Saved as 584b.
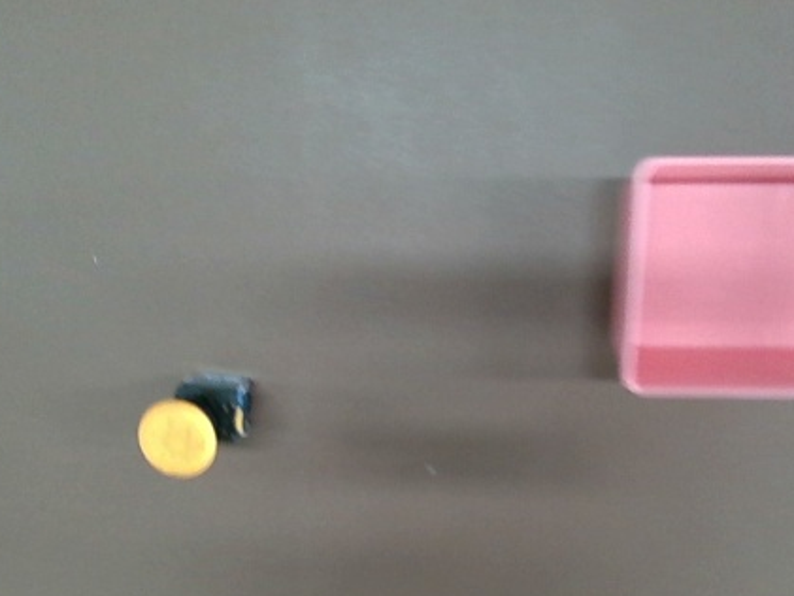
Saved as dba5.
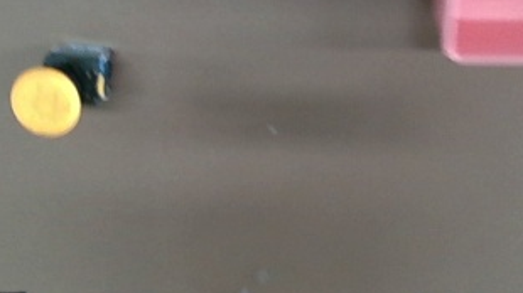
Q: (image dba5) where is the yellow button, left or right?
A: left
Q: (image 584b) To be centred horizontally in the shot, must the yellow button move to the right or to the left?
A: right
